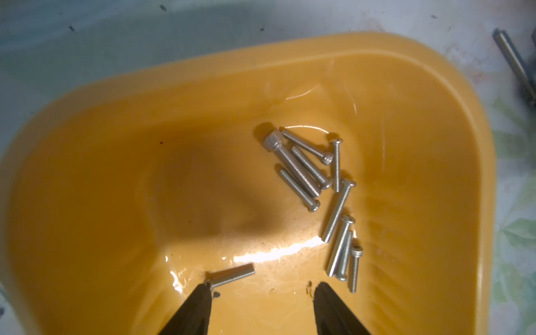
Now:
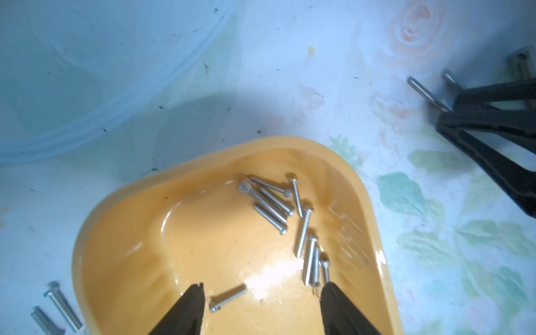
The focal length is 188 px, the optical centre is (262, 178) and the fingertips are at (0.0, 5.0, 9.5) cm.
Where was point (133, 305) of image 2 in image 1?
[104, 284]
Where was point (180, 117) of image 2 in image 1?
[190, 23]
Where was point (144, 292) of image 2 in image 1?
[121, 271]
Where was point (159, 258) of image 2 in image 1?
[146, 228]
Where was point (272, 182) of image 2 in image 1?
[308, 143]
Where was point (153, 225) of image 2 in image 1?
[140, 181]
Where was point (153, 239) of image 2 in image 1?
[139, 201]
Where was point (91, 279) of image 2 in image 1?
[31, 256]
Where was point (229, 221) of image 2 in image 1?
[245, 186]
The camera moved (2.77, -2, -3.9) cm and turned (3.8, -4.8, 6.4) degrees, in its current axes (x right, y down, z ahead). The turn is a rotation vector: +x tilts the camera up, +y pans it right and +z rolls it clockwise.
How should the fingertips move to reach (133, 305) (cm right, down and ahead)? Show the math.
In image 1: (104, 284)
Lens distortion: small
With the camera's turn undone = (104, 284) rotated by (-3.8, 4.8, -6.4) degrees = (136, 310)
Disparity in y = 310 − 305 = 5 px, too small to triangulate
Estimated depth ≈ 12.7 cm
Right of the camera ≈ -8.7 cm
Down from the camera ≈ 8.0 cm
Offset = (right, down, depth) − fingertips = (-8.7, 8.0, 12.7) − (0.0, 5.0, 9.5) = (-8.7, 3.0, 3.2) cm
Between the fingers? no
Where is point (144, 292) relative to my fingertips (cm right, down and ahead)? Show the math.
In image 1: (121, 271)
Lens distortion: small
With the camera's turn undone = (121, 271) rotated by (-3.8, 4.8, -6.4) degrees = (151, 296)
Disparity in x = 151 − 144 = 7 px, too small to triangulate
Estimated depth ≈ 13.8 cm
Right of the camera ≈ -8.7 cm
Down from the camera ≈ 7.8 cm
Offset = (right, down, depth) − fingertips = (-8.7, 7.8, 13.8) − (0.0, 5.0, 9.5) = (-8.7, 2.8, 4.3) cm
Between the fingers? no
